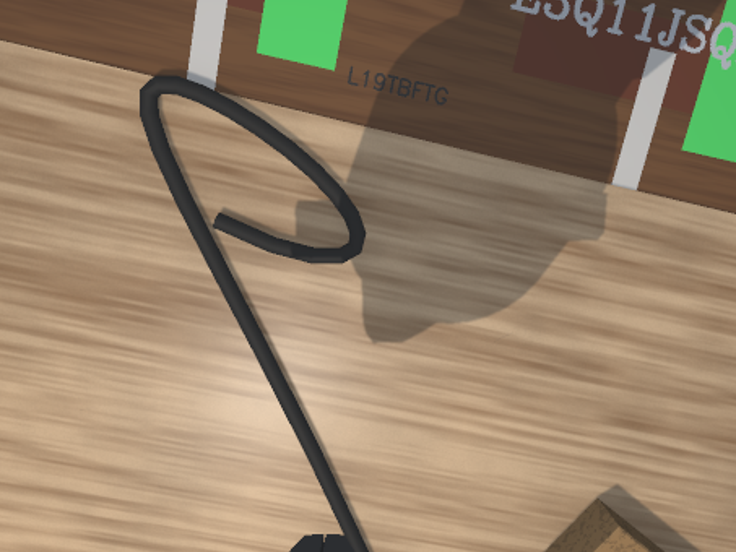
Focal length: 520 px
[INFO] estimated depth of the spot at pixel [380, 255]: 8.5 in
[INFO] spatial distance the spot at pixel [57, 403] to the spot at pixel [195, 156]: 4.8 in
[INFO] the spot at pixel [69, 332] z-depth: 8.6 in
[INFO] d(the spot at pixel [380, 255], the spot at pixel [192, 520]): 5.8 in
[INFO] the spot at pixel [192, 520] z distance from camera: 9.2 in
